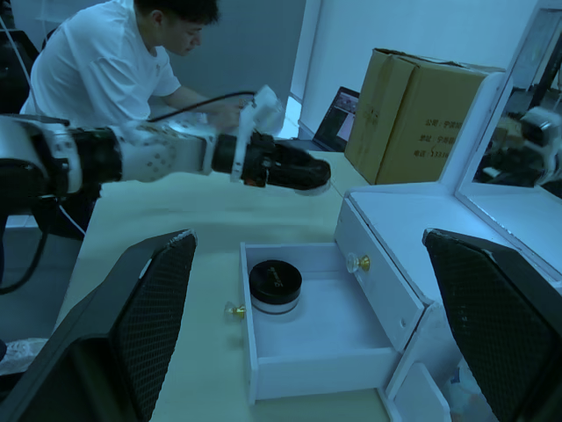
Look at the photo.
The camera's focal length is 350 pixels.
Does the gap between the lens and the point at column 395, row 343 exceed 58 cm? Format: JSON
{"value": false}

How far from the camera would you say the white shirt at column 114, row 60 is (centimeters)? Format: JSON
{"value_cm": 92.5}

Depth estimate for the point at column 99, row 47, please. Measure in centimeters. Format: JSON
{"value_cm": 91.8}

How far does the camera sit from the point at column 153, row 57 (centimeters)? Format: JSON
{"value_cm": 102.9}

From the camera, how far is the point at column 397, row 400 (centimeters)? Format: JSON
{"value_cm": 27.2}

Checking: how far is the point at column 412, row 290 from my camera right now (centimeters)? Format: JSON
{"value_cm": 24.9}

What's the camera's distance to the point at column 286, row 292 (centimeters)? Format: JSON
{"value_cm": 32.4}

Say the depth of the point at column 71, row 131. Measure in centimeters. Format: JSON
{"value_cm": 31.4}

